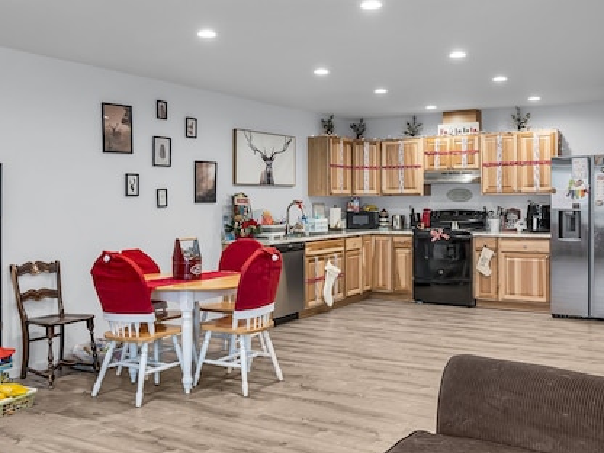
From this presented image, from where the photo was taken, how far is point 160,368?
4.69 m

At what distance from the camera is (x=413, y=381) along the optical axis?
493 cm

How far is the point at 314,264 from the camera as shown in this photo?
7.69 meters

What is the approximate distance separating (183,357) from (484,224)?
5.24 metres

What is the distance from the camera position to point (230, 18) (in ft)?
13.7

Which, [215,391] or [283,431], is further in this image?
[215,391]

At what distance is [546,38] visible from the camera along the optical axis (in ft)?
15.4

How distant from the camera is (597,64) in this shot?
564 centimetres

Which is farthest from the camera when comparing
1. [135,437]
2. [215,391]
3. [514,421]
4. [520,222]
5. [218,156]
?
[520,222]

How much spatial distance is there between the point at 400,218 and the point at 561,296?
261 cm

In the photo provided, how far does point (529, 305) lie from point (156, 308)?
4668mm

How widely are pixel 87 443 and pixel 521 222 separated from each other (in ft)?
20.6

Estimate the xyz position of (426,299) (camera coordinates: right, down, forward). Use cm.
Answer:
(162, 96, 851)

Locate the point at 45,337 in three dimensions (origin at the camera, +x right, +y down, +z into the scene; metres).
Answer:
(-1.95, 0.85, 5.02)

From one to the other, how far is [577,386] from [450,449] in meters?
0.50

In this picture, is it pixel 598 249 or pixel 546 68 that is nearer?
pixel 546 68

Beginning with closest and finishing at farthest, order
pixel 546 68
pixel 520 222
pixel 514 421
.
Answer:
pixel 514 421, pixel 546 68, pixel 520 222

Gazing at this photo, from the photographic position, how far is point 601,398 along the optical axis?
2220mm

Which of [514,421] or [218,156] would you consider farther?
[218,156]

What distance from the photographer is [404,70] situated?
585 cm

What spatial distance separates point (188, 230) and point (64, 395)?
2.36 m

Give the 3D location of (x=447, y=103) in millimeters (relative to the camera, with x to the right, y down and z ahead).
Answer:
(1802, -1515, 7977)

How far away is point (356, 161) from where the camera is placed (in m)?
9.27
